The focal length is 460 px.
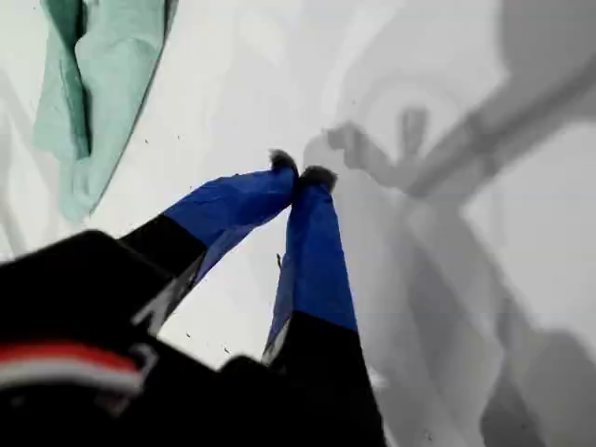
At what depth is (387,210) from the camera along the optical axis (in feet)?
0.558

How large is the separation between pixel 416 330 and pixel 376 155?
0.067 metres

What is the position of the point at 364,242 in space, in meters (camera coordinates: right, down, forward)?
(0.027, 0.007, 0.179)

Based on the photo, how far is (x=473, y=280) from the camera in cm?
15.3

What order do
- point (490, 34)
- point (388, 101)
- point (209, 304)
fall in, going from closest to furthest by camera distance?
1. point (490, 34)
2. point (388, 101)
3. point (209, 304)

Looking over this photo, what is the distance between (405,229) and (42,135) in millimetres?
312

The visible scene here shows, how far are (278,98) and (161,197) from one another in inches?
4.39

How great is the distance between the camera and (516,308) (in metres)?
0.146

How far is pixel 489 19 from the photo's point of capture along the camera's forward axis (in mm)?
129

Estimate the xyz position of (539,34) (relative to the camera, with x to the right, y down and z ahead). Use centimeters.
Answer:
(6.5, -5.0, 12.2)

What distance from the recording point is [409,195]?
0.163 metres

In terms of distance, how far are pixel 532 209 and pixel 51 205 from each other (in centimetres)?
37.8

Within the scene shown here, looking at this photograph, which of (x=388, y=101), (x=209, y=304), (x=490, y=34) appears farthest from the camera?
(x=209, y=304)

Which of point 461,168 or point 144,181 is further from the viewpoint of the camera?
point 144,181

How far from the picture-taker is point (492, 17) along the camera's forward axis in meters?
0.129

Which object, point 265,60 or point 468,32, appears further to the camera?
point 265,60

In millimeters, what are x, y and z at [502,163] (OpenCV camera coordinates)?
(63, -18, 139)

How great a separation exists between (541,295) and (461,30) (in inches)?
3.28

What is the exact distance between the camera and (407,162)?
0.161 m

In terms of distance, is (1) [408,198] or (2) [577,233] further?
(1) [408,198]

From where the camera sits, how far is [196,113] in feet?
0.759

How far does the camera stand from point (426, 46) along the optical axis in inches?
5.65

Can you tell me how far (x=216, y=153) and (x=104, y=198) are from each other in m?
0.132
